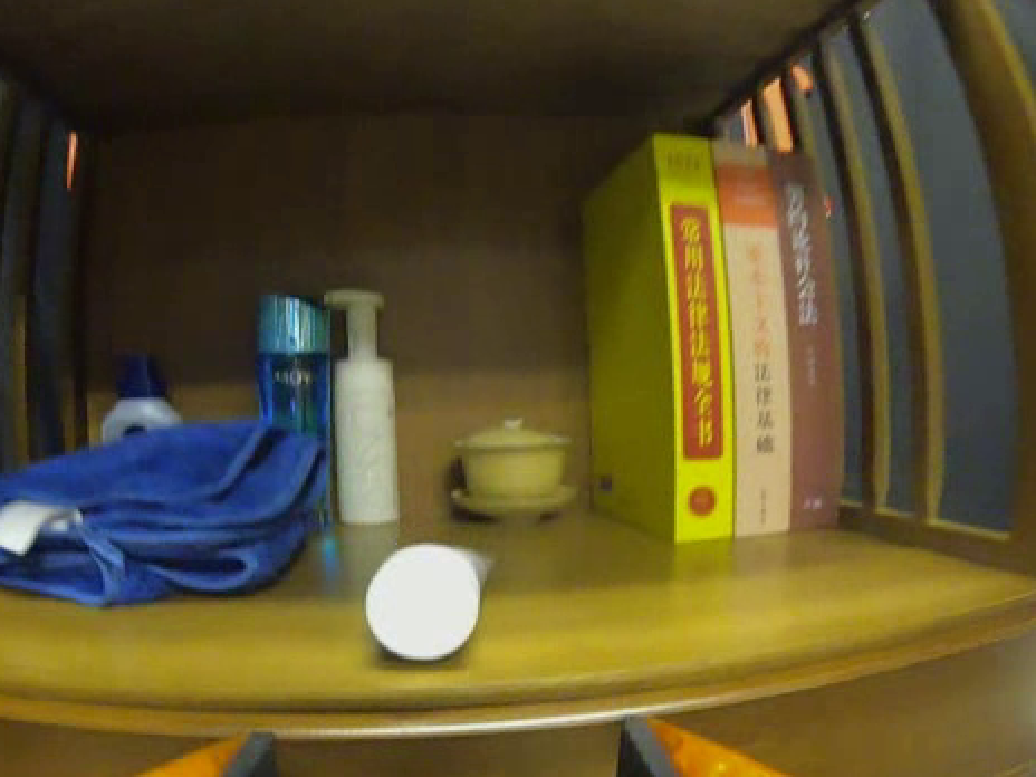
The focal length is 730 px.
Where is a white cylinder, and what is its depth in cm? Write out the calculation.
Location: (427, 583)
Opposite edges: (369, 588), (478, 613)
Span in the image = √((478 - 369)² + (613 - 588)²) = 112 px
True span ≈ 3.9 cm
Depth = focal length · true span / span in the image = 730 · 3.9 / 112 = 25.4 cm
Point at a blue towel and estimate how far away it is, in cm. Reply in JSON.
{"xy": [190, 494], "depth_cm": 36.0}
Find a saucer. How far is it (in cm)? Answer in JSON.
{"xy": [507, 505], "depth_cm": 54.6}
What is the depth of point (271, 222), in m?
0.605
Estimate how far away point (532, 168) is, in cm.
62.0
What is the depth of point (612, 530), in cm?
50.7
